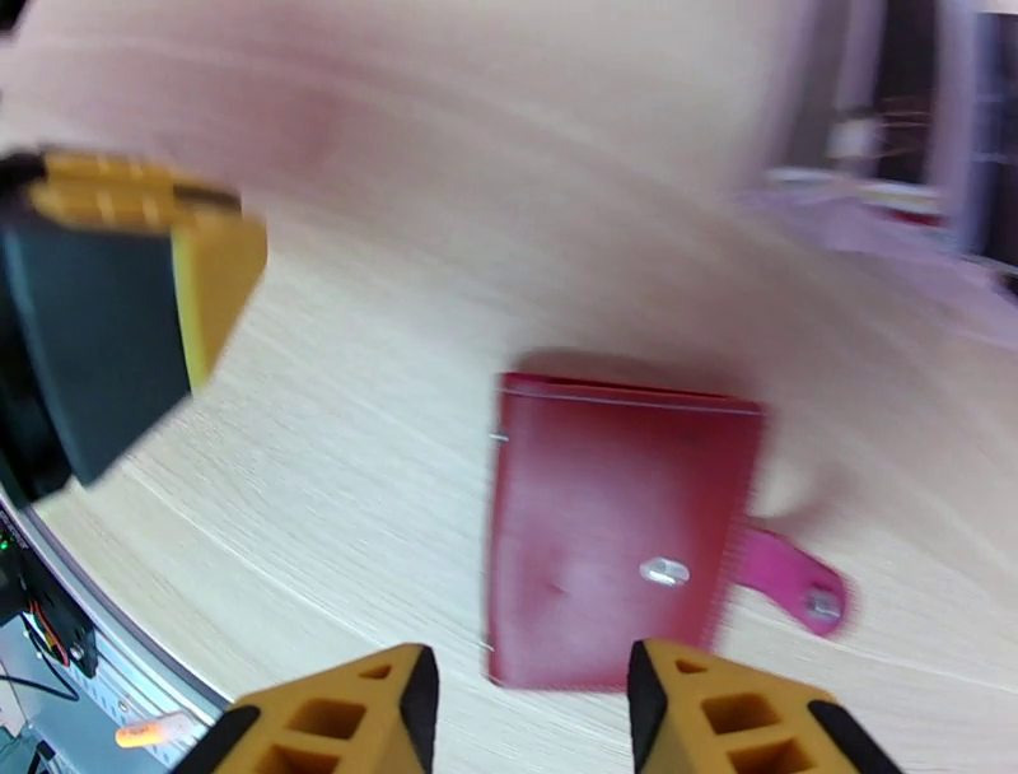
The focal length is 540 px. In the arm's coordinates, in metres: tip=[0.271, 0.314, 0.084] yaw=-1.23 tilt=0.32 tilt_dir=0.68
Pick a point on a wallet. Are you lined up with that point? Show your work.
Wallet: pixel (624, 536)
Where the gripper would land: (559, 532)
Error right in the image ≈ 0.019 m
Error up in the image ≈ -0.001 m
Image right, in the arm's axes = (cos(yaw), sin(yaw)) = (cos(-1.23), sin(-1.23)) = (0.334, -0.942)
Image up, in the arm's axes = (-sin(yaw), cos(yaw)) = (0.942, 0.334)
Move = error right × image right + error up × image up = 0.019 × (0.334, -0.942) + (-0.001) × (0.942, 0.334) = (0.005, -0.018) m
New position = tip + move = (0.271, 0.314) + (0.005, -0.018) = (0.276, 0.296) m
Length of the move = √(0.005² + (-0.018)²) = 0.019 m
Lined up (within 0.02 m)? 0.019 < 0.02, so yes
